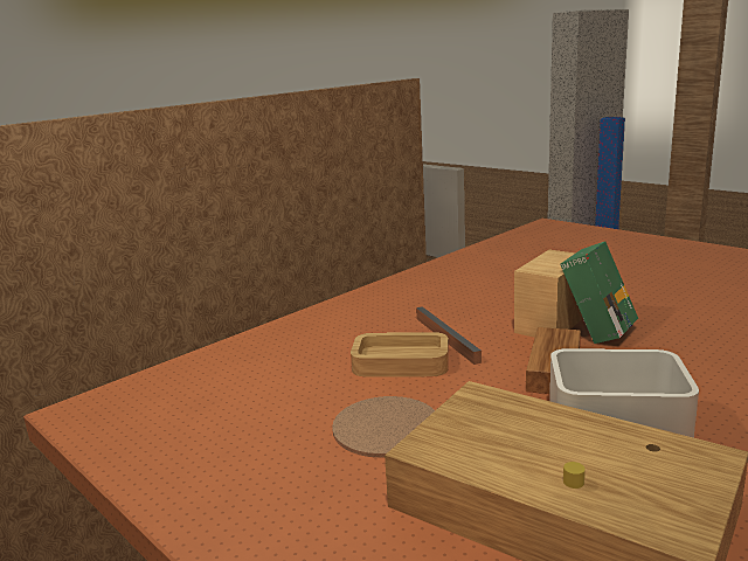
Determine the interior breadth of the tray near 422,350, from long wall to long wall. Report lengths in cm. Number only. 4.8
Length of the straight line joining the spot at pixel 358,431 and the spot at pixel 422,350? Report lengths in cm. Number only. 16.4
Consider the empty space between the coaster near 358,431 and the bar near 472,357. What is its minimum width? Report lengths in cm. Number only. 9.8
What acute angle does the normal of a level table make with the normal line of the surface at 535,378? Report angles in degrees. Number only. 90
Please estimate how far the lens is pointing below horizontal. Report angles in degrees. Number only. 19
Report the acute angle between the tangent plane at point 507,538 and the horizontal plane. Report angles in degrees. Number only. 90
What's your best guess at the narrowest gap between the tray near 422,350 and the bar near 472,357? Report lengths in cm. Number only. 1.2
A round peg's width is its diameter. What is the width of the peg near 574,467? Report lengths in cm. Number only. 1.3
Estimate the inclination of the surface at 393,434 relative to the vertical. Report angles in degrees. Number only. 90
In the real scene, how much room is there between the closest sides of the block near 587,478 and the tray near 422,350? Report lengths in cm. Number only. 9.9
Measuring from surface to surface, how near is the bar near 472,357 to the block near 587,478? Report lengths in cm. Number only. 12.0
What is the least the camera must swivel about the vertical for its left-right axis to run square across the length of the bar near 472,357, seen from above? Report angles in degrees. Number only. 20
